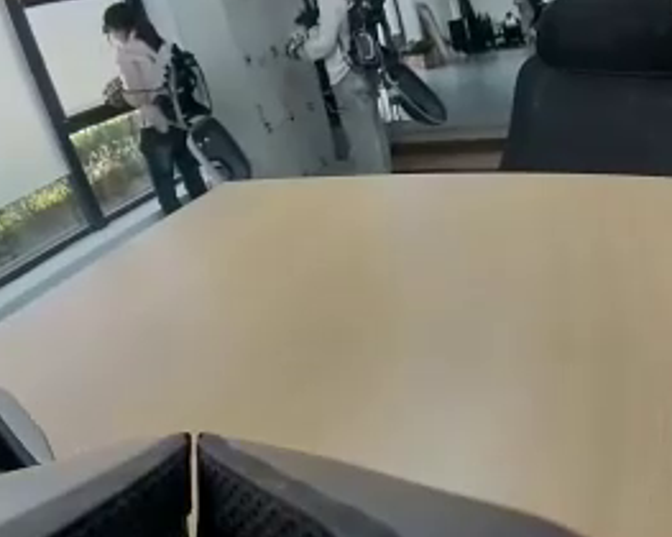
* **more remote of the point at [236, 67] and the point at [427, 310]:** the point at [236, 67]
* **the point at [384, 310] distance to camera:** 0.40 m
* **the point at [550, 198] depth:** 0.54 m
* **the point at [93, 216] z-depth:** 2.03 m
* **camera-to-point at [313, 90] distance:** 2.82 m
